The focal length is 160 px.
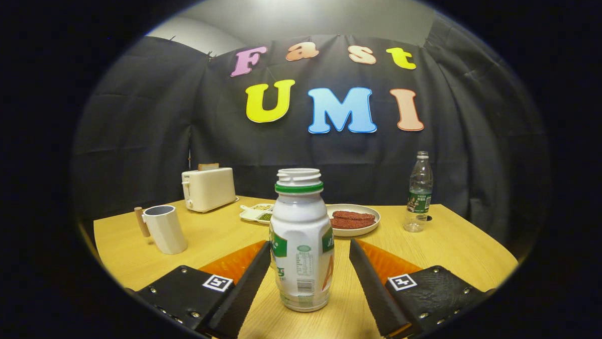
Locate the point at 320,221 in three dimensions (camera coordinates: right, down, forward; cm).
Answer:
(1.4, 4.3, 11.3)

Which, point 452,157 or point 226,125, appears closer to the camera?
point 452,157

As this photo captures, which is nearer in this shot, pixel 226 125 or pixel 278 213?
pixel 278 213

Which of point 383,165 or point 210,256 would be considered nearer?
point 210,256

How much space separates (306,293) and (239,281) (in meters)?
0.077

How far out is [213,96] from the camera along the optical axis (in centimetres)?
98.0

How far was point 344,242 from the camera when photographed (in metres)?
0.328

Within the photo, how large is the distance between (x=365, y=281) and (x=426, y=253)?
0.877 ft

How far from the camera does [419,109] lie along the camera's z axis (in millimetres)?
646

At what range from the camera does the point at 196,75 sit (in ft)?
3.199

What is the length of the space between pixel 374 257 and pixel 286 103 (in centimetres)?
88.5

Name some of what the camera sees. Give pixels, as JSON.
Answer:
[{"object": "light wooden table", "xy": [454, 247]}]

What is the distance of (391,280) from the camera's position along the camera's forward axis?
6.0 cm

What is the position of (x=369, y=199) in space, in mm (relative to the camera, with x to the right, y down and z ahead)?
(328, 165, 729)

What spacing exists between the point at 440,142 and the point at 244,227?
3.195ft

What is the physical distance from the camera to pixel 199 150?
1009 mm

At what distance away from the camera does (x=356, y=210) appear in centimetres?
49.8

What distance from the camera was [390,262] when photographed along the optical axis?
0.088m
